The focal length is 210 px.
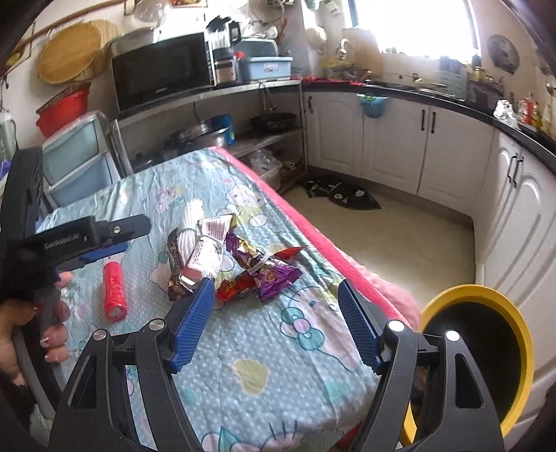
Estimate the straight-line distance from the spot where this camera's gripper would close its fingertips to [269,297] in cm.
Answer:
9.2

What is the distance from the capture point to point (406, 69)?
1.051m

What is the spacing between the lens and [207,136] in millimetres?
909

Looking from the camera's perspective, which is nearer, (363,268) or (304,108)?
(363,268)

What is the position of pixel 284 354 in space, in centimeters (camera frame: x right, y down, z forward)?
(0.7, 11.1, 16.4)

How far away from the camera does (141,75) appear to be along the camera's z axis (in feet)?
1.729

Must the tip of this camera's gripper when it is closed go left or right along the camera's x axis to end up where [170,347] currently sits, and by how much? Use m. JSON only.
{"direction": "left", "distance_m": 0.042}

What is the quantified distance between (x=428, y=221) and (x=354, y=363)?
1.282 meters

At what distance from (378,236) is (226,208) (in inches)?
37.19

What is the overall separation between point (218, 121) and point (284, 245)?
1072 millimetres

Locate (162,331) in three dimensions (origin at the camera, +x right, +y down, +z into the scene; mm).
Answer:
(-45, 40, 68)

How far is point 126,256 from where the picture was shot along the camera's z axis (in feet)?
0.937

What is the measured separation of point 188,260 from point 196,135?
0.947 m

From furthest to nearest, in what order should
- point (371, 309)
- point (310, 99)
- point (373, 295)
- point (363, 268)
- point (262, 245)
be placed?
point (310, 99), point (262, 245), point (363, 268), point (373, 295), point (371, 309)

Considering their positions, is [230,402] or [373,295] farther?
[373,295]

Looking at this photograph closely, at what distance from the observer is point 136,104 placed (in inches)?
22.92

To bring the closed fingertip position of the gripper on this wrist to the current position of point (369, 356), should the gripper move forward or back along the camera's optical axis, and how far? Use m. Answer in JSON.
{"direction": "back", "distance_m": 0.061}

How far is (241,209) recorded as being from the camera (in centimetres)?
34.5

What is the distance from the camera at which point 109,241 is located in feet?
0.388

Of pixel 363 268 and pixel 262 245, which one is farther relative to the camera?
pixel 262 245

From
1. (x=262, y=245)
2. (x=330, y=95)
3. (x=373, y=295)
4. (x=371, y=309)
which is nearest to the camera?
(x=371, y=309)

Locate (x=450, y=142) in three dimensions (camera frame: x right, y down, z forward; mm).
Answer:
(952, -472, 800)

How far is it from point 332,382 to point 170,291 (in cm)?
19.0

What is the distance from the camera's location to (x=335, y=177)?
1507 millimetres

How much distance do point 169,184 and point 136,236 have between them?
37.7 cm

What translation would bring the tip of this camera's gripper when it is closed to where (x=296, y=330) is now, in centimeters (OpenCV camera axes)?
(1.7, 5.8, 5.1)

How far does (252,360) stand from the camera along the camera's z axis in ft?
0.532
